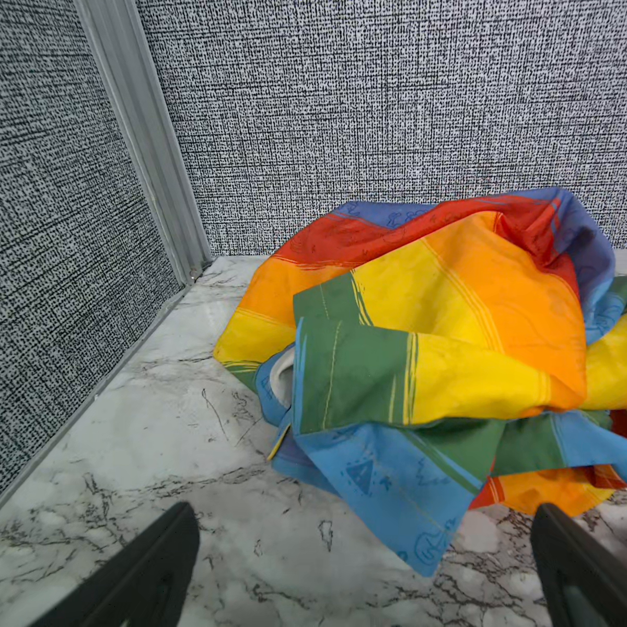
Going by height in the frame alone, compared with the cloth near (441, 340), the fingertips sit lower.
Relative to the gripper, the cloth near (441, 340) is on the right.
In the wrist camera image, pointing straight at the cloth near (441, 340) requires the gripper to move up.
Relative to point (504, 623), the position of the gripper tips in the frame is higher.
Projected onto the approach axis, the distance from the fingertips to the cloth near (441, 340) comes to 0.07 meters.
